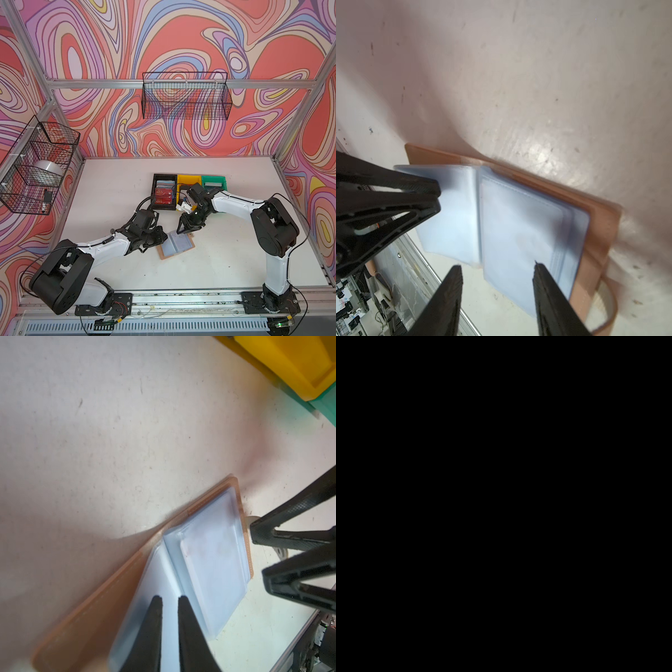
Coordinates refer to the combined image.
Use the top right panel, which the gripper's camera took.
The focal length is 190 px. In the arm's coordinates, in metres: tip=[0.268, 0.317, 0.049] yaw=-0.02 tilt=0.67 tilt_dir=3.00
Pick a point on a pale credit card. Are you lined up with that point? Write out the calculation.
Pale credit card: pixel (521, 230)
Going straight down, the gripper lands at: (534, 235)
Offset right in the picture: about -0.010 m
Offset up in the picture: about -0.001 m
Picture right, in the arm's axes = (cos(yaw), sin(yaw)) = (cos(-0.02), sin(-0.02)) = (1.000, -0.020)
Picture up, in the arm's axes = (-sin(yaw), cos(yaw)) = (0.020, 1.000)
Move = offset right * picture right + offset up * picture up = -0.010 * (1.000, -0.020) + (-0.001) * (0.020, 1.000) = (-0.010, -0.001) m
Goal = tip + move = (0.268, 0.317) + (-0.010, -0.001) = (0.258, 0.316) m
Length of the move = sqrt((-0.010)^2 + (-0.001)^2) = 0.010 m
Lined up (within 0.02 m)? 0.010 < 0.02, so yes
